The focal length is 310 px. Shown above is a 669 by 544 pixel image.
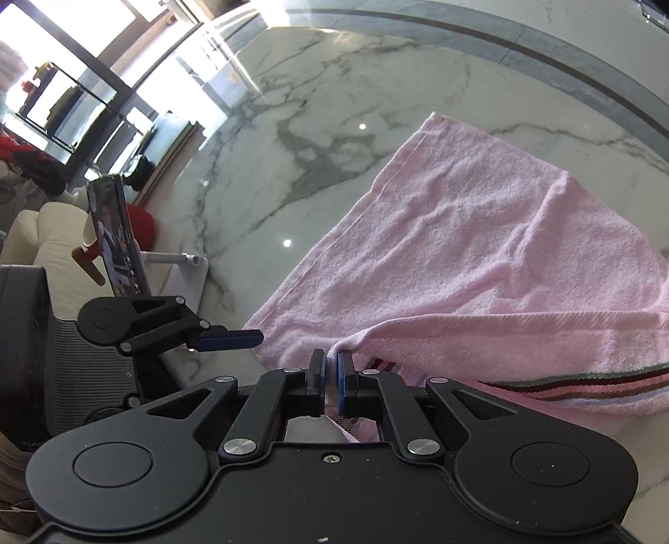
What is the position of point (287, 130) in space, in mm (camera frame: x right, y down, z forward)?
(-60, -200, 373)

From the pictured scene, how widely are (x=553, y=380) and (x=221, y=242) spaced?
0.368m

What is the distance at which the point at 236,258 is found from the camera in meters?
0.343

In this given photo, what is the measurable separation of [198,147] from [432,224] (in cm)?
38.2

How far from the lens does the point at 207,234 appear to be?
0.370 metres

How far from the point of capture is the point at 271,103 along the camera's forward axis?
1.319ft

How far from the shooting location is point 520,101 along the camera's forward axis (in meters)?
0.278

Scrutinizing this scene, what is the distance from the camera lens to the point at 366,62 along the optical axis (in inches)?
14.48

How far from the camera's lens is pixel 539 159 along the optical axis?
25.6cm

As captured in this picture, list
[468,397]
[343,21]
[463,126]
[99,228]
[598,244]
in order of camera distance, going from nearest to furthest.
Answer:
[468,397], [598,244], [99,228], [463,126], [343,21]

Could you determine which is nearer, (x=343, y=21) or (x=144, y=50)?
(x=343, y=21)

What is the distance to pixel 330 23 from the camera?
41.28 inches

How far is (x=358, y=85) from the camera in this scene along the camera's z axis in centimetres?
35.8

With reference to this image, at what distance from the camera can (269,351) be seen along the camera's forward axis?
29.9cm

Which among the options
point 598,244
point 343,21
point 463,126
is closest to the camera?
point 598,244

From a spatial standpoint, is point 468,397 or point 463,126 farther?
point 463,126

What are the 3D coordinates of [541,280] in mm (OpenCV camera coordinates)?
(183, -3, 231)

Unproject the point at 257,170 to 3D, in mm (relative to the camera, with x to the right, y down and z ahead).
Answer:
(-96, -142, 369)

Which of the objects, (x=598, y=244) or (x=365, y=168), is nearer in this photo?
(x=598, y=244)

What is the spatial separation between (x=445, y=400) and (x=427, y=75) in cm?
40.3

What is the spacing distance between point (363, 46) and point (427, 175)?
278 mm

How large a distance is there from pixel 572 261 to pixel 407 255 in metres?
0.160

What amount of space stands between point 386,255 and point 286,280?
10.3 centimetres
